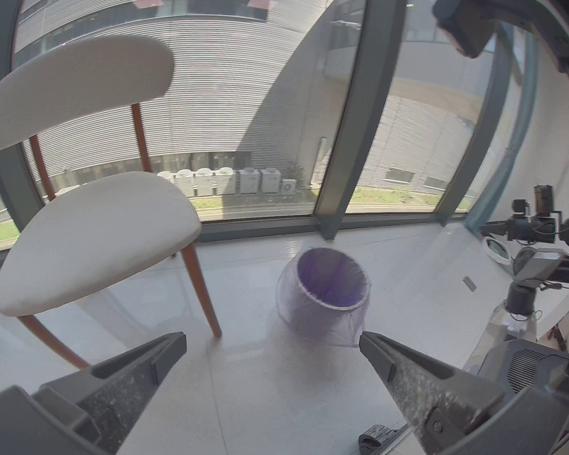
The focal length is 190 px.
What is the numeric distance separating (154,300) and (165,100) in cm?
71.9

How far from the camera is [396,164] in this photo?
1085 mm

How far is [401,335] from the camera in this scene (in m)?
0.624

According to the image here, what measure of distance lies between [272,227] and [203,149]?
48.0cm

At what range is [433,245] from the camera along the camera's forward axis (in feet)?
4.075

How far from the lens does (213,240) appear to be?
844 millimetres

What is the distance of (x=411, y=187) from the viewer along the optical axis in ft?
4.199

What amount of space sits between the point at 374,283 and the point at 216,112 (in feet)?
3.248

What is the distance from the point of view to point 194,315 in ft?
1.803

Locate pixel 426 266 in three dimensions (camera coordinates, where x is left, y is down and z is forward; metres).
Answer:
(-0.907, 0.223, 1.018)

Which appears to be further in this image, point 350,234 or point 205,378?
point 350,234

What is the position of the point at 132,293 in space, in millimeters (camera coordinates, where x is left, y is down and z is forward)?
(570, 241, 541)

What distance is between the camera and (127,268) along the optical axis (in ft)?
0.616

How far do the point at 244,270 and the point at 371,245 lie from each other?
2.491ft

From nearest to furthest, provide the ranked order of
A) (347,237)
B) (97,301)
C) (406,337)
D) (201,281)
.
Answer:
(201,281), (97,301), (406,337), (347,237)

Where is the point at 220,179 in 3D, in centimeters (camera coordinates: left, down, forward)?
(27.5, -21.5, 77.9)

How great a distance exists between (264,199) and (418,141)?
3.477ft

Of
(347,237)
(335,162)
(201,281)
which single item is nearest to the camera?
(201,281)

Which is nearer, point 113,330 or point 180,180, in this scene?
point 113,330

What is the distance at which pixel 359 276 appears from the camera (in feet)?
1.776

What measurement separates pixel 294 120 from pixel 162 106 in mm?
509

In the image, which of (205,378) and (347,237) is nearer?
(205,378)

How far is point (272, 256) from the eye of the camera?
0.849 meters
